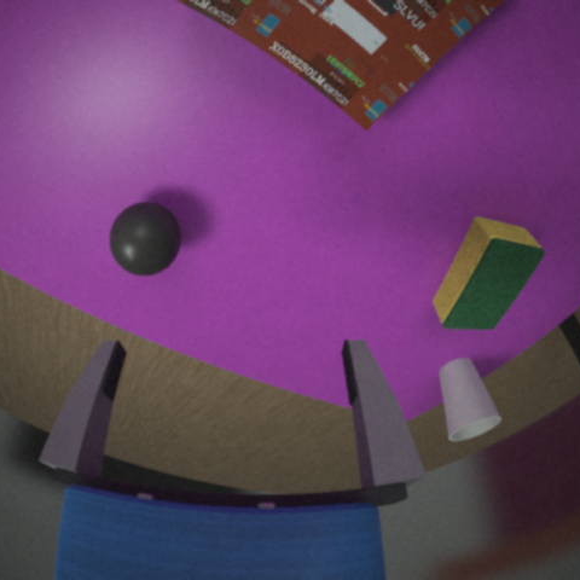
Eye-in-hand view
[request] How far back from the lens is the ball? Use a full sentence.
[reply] The scene depth at the ball is 0.198 metres.
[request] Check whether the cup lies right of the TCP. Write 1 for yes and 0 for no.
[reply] 1
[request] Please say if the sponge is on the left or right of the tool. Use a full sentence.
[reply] To line up with the sponge, the gripper must shift right.
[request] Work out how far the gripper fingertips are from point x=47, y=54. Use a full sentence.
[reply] From the end effector fingertips to point x=47, y=54 it is 0.243 metres.
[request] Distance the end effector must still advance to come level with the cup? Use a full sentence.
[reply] The fingertips would come level with the cup after a forward move of 0.057 metres.
